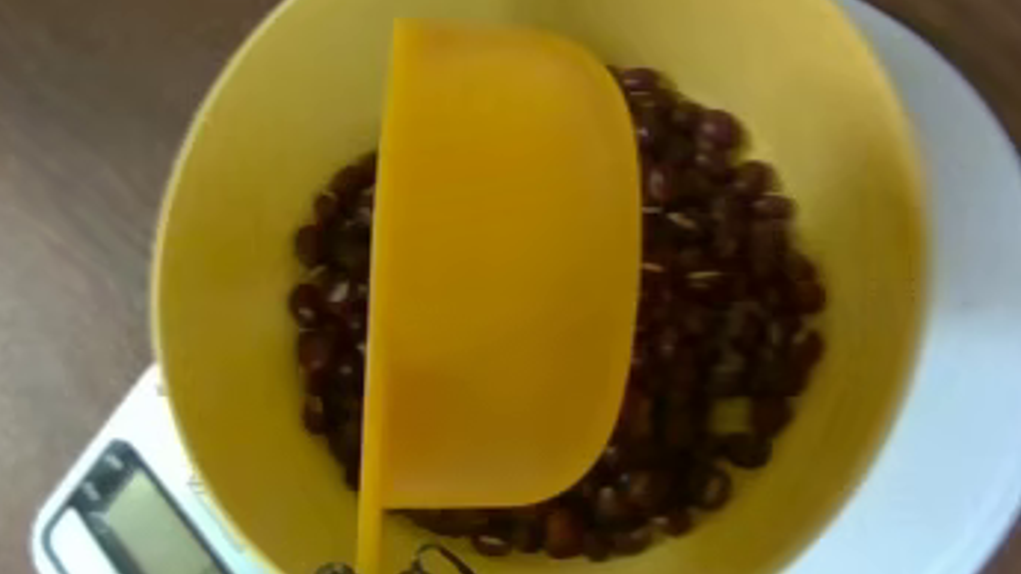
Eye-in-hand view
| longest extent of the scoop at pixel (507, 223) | 0.055 meters |
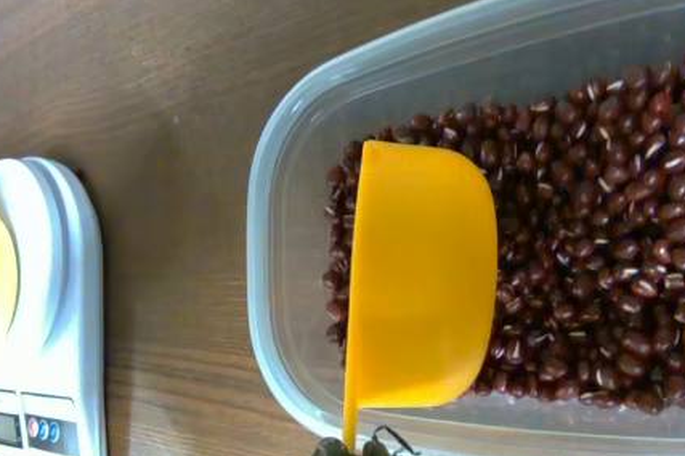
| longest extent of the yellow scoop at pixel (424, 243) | 0.056 meters |
